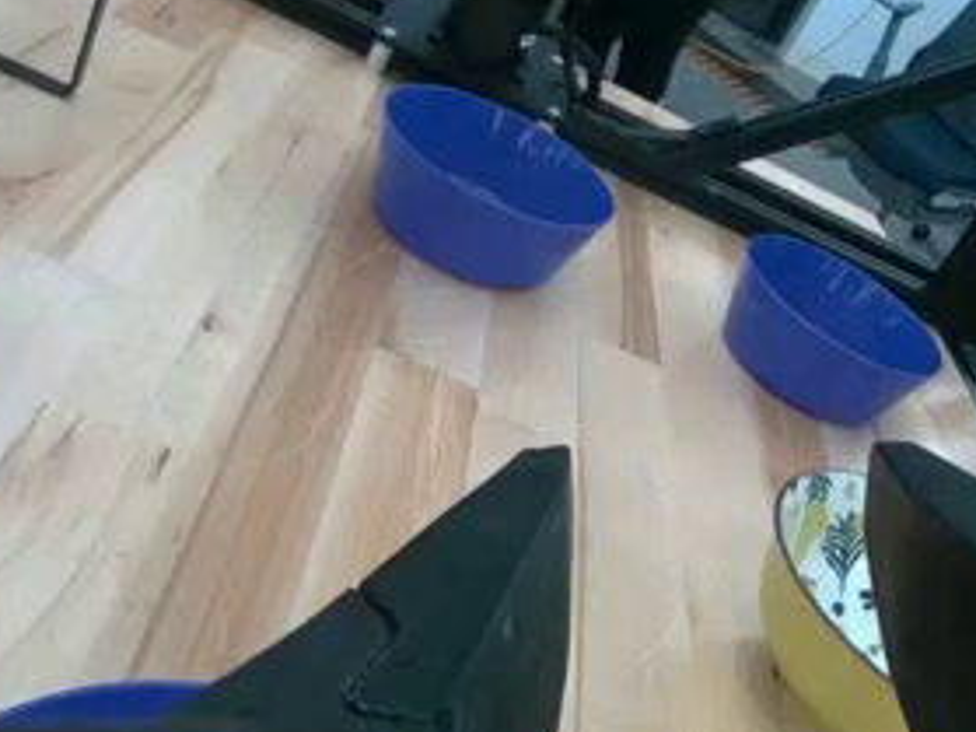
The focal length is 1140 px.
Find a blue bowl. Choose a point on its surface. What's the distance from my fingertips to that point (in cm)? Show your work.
Where the fingertips would meet: pixel (732, 505), depth ≈ 11.0 cm
Blue bowl: pixel (460, 138), depth ≈ 58.1 cm
Ahead = object depth − fingertip depth = 58.1 − 11.0 = 47.1 cm
Right of the fingertips ≈ -9.6 cm
Down from the fingertips ≈ -10.5 cm
Distance = √(ahead² + right² + down²) = √(47.1² + (-9.6)² + (-10.5)²) = 49.2 cm
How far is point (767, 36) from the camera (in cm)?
420.4
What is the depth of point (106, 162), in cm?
45.4
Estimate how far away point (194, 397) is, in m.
0.366
